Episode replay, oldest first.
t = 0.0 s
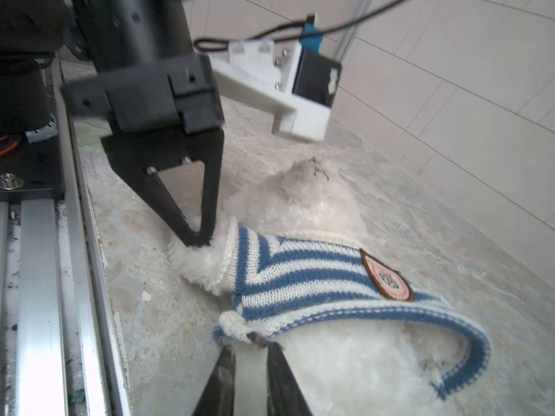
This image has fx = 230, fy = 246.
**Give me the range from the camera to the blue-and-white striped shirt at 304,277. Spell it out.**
Fourteen centimetres

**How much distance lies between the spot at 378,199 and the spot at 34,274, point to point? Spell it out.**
Fifty centimetres

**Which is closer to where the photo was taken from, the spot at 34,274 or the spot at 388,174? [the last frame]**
The spot at 34,274

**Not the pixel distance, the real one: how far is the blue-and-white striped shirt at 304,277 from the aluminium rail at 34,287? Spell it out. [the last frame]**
Nineteen centimetres

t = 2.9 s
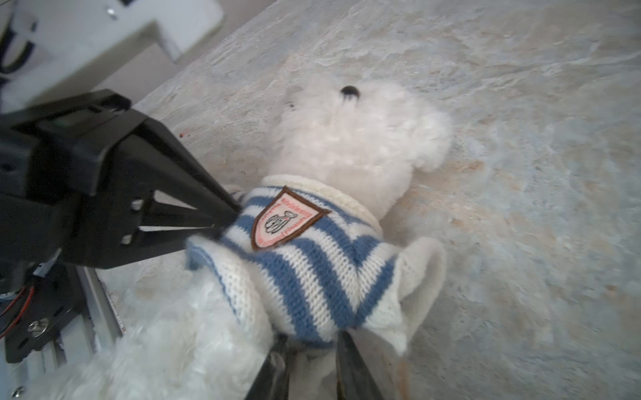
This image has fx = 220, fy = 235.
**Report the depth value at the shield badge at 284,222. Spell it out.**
Eleven centimetres

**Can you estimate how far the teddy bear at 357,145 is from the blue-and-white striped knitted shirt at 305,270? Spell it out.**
Nine centimetres

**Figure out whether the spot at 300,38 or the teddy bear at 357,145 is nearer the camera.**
The teddy bear at 357,145

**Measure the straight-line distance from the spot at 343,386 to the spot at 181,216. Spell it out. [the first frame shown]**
Thirteen centimetres

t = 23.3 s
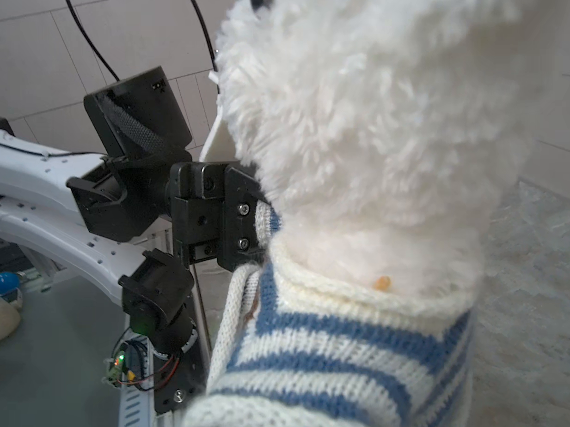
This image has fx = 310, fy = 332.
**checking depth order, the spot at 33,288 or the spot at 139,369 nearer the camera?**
The spot at 139,369

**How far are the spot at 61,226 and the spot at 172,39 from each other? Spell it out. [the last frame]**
Thirty-eight centimetres

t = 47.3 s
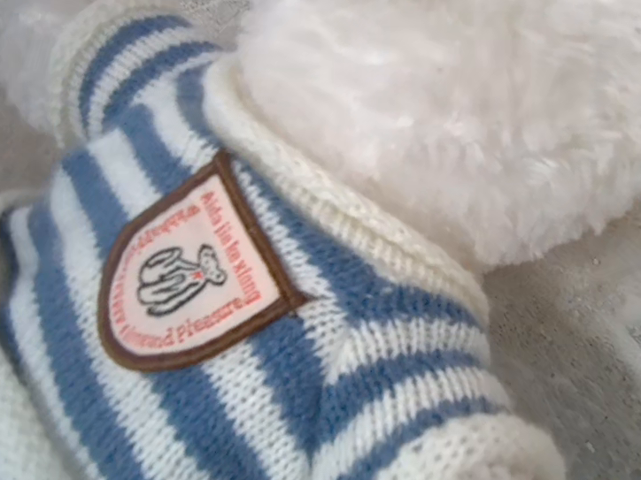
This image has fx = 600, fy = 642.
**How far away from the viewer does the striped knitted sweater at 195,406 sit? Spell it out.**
Twelve centimetres

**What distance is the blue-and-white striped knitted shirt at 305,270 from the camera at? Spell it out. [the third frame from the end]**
Nine centimetres

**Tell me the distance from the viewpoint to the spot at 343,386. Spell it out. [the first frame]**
Twelve centimetres

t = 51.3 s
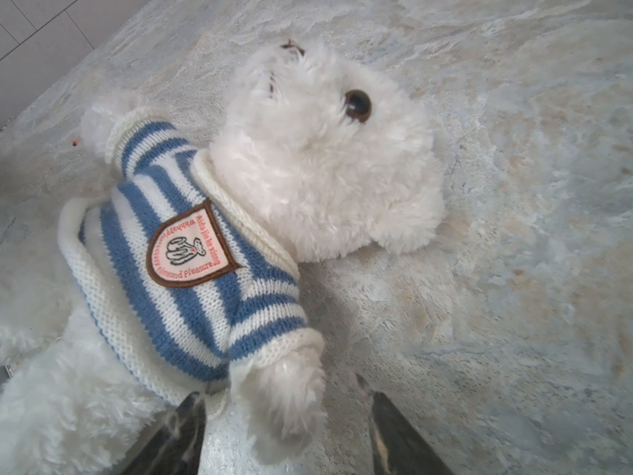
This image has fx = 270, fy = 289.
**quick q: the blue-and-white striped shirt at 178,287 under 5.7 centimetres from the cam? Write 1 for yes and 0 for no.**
0

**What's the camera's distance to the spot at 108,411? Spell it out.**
Ten centimetres

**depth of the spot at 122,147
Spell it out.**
Fifteen centimetres

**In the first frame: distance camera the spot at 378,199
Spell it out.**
Forty-eight centimetres

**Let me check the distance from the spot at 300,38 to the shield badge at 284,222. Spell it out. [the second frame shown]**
Forty-four centimetres

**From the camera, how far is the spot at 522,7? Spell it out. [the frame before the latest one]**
Eleven centimetres

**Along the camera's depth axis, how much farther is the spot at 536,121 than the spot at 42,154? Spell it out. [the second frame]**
Fourteen centimetres

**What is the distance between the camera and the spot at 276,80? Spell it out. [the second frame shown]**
Thirty-seven centimetres

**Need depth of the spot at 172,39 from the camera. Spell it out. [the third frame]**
Fifty-seven centimetres

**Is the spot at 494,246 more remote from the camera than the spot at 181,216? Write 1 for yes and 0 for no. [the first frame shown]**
1

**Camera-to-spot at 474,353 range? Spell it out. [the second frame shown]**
Fourteen centimetres

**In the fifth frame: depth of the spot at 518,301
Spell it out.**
Sixteen centimetres

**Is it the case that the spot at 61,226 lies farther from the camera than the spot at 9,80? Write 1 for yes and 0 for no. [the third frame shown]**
0

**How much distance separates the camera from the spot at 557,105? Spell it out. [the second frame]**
Twenty-two centimetres

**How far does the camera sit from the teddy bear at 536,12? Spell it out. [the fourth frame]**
Eleven centimetres

